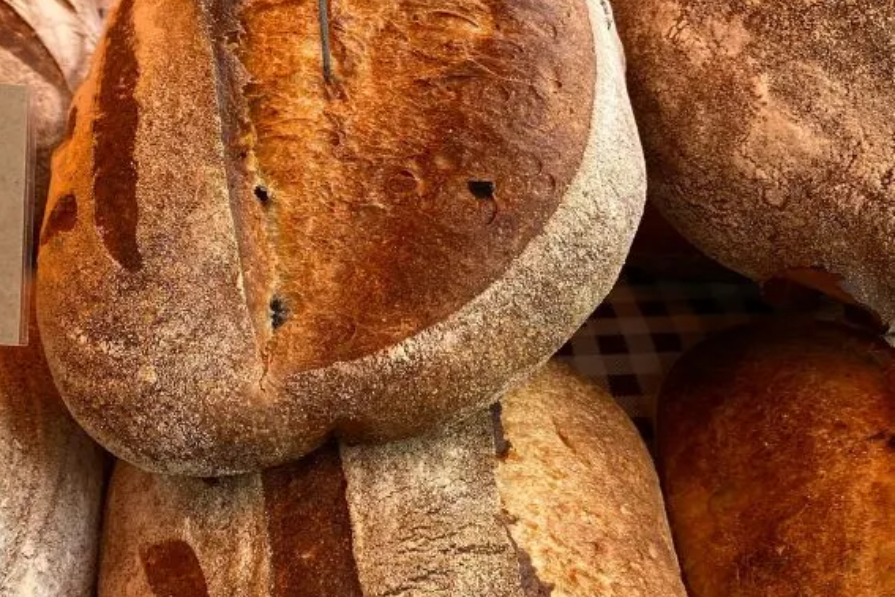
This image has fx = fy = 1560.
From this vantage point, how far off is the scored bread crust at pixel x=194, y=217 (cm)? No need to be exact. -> 48 centimetres
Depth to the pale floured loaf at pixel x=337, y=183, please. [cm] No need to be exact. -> 48 centimetres
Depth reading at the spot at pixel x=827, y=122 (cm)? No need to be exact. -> 52 centimetres
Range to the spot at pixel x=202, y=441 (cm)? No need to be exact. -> 47 centimetres
